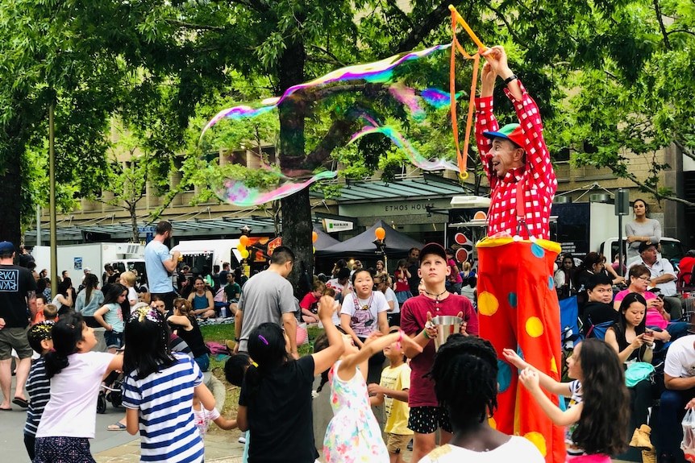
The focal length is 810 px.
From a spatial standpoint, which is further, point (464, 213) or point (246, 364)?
point (464, 213)

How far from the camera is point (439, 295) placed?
5.65 meters

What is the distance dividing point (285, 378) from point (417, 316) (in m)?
1.38

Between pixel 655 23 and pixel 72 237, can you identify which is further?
pixel 72 237

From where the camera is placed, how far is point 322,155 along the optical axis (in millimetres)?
8781

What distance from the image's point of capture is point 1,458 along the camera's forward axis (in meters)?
7.79

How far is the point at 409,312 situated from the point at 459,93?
216 centimetres

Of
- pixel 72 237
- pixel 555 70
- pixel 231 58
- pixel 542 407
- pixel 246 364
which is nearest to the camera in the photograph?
pixel 542 407

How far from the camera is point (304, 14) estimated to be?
1216 centimetres

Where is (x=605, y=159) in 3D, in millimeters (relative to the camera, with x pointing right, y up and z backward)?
(8200, 2310, -25703)

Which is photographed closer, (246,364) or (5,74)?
(246,364)

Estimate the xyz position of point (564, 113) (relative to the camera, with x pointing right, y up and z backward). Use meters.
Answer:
(6.90, 3.76, -25.64)

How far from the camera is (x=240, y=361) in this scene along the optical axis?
502cm

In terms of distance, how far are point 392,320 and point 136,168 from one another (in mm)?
28759

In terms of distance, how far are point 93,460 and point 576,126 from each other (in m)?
23.1

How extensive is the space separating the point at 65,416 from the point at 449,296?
2681 millimetres

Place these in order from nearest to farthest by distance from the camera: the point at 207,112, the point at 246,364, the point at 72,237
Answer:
the point at 246,364 → the point at 207,112 → the point at 72,237

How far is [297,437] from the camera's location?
4.46 m

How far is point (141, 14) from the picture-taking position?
1242 centimetres

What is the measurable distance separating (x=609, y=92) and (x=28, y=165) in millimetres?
17445

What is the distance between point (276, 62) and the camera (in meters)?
12.1

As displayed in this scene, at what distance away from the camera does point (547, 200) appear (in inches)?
187

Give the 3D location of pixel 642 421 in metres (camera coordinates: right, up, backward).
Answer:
(2.53, -1.63, -6.94)
